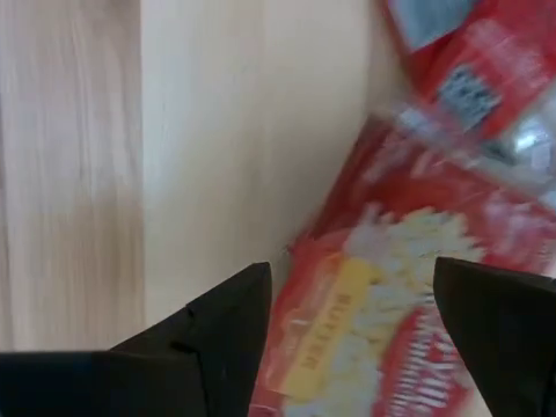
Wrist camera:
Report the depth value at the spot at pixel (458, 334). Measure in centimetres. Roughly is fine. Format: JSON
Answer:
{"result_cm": 9}
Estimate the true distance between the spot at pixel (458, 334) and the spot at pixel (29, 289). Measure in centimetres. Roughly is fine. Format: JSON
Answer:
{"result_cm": 16}
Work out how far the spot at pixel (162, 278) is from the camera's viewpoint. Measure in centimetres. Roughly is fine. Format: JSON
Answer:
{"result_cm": 17}
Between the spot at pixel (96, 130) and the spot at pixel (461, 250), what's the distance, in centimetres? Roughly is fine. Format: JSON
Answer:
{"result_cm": 17}
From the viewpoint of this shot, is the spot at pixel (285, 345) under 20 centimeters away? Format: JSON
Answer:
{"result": true}
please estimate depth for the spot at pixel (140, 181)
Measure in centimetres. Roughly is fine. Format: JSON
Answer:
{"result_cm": 16}
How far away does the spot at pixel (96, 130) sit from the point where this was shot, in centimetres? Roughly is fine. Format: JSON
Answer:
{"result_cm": 16}
